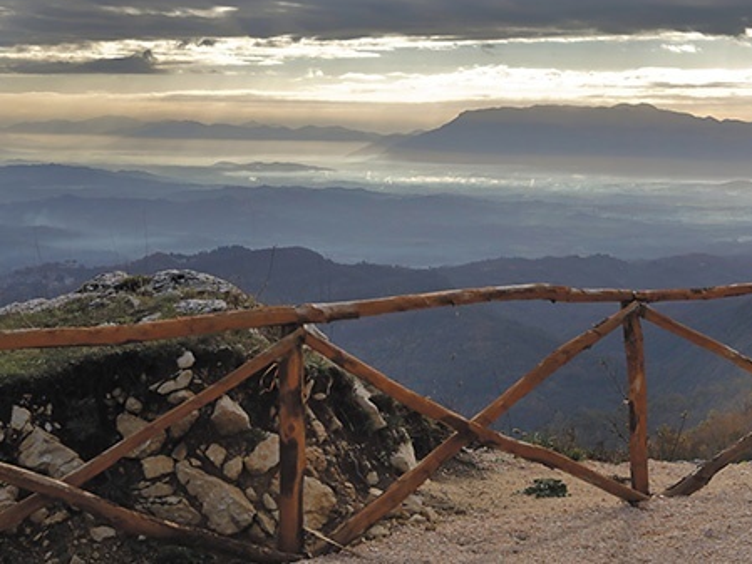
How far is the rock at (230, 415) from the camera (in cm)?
780.9
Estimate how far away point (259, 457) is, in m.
7.770
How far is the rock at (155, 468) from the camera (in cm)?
754.3
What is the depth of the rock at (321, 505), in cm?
788.1
